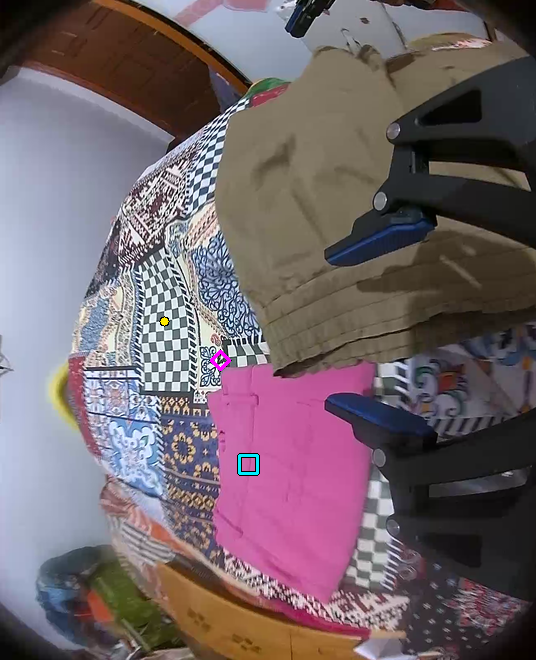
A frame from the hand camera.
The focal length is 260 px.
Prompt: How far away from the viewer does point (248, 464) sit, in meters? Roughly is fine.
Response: About 0.22 meters from the camera.

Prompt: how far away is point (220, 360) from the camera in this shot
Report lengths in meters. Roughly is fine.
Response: Roughly 0.30 meters.

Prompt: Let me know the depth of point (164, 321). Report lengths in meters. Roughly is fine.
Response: 0.35 meters from the camera.

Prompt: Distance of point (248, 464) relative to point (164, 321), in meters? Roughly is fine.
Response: Just about 0.23 meters.

